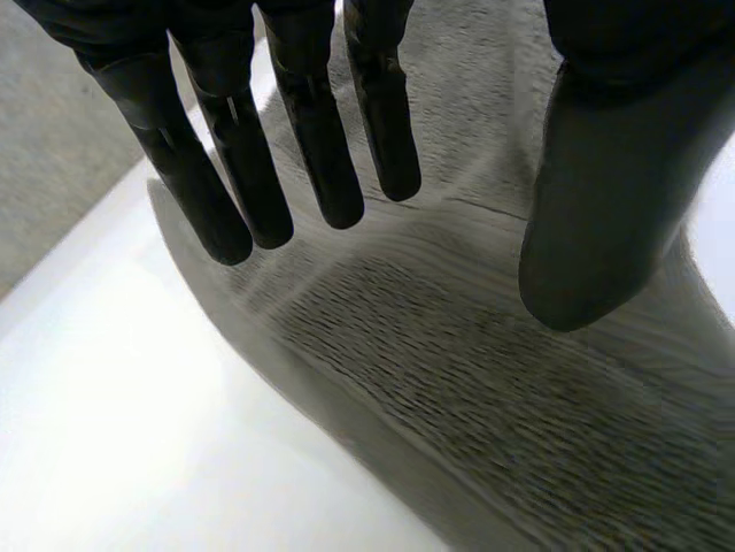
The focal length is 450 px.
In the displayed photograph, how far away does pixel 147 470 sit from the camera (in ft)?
0.732

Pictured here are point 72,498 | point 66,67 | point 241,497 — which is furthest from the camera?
point 66,67

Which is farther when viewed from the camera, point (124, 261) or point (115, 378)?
point (124, 261)

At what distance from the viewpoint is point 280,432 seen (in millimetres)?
198

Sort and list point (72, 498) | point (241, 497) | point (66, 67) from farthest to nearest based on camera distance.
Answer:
point (66, 67) → point (72, 498) → point (241, 497)

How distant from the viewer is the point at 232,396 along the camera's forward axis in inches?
8.84

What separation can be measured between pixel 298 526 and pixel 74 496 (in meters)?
0.152

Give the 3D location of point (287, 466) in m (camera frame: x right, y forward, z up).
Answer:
(-0.034, 0.186, -0.077)

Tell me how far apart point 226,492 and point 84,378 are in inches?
7.04

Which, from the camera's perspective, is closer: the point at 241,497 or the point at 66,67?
the point at 241,497

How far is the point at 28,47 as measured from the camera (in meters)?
0.517

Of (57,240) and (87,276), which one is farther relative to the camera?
(57,240)

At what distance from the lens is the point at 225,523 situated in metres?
0.186

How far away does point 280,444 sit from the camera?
19.4 centimetres

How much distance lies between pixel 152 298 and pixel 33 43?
16.40 inches

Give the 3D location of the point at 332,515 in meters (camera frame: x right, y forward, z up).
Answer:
(-0.013, 0.167, -0.088)

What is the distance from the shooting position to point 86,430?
271 mm

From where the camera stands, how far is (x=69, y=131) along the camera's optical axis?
1.851 ft

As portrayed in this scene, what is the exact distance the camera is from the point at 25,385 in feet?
1.162

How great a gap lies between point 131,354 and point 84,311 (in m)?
0.122

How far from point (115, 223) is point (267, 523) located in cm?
42.2

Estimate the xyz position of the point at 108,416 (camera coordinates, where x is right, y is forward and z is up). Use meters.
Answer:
(-0.155, 0.266, -0.082)

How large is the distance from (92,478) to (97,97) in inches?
20.10
